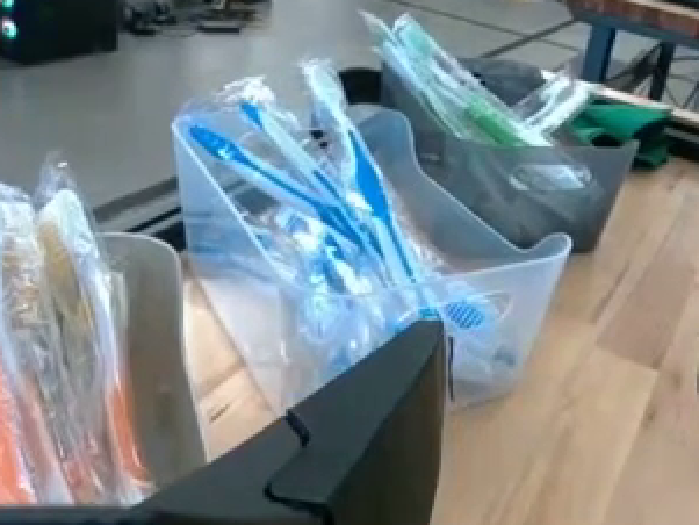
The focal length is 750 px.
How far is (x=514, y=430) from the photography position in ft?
1.03

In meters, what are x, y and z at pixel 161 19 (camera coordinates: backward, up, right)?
(-3.516, 1.072, -0.803)

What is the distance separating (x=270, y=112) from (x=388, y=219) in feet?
0.29

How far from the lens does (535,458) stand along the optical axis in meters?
0.30

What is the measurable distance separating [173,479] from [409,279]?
14.6 cm

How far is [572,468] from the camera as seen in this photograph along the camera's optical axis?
29.8cm

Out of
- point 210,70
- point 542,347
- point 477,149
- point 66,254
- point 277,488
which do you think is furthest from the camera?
point 210,70

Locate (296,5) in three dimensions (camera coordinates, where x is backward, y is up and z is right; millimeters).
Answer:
(-4018, 1338, -261)

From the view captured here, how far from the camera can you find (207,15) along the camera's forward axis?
143.39 inches

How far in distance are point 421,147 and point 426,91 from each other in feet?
0.18

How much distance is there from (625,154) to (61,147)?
2216 mm

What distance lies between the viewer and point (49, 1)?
9.963ft

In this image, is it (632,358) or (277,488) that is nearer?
(277,488)

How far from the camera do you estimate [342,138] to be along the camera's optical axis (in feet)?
1.26

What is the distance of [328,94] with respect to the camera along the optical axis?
0.40m

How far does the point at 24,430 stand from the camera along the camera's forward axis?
0.773 feet

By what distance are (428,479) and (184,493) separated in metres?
0.04

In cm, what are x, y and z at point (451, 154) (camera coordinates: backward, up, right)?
(-46.6, 6.7, 6.4)

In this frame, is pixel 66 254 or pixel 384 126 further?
pixel 384 126

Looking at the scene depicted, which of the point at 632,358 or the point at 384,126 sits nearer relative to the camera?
the point at 632,358

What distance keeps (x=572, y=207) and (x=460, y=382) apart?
0.628 feet

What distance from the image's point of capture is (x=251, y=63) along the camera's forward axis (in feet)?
10.54

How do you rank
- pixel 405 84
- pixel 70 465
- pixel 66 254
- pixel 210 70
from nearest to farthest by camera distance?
pixel 70 465, pixel 66 254, pixel 405 84, pixel 210 70
